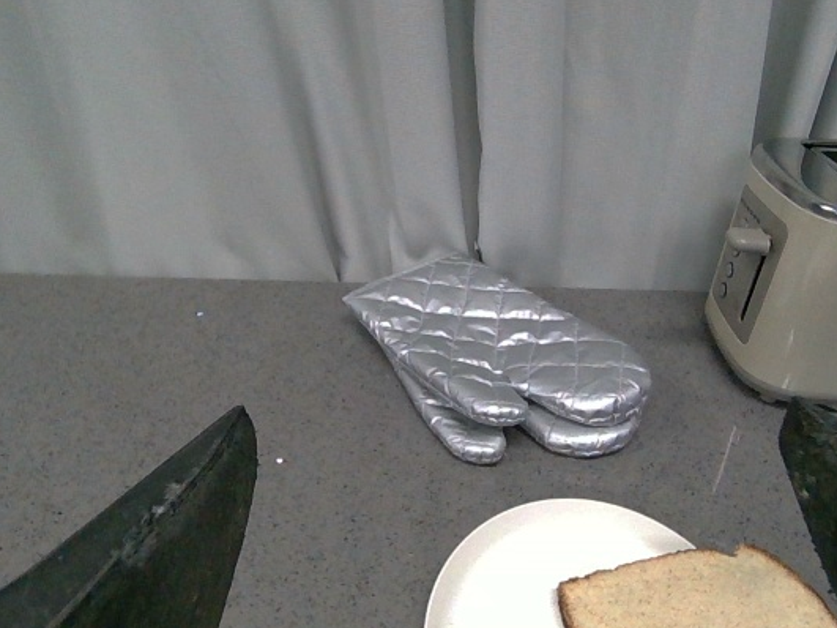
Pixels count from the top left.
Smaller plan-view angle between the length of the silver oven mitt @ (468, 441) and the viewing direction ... 46 degrees
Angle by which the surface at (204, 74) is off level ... 87 degrees
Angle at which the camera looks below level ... 33 degrees
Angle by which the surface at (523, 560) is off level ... 11 degrees
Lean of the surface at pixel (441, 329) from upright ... 84 degrees
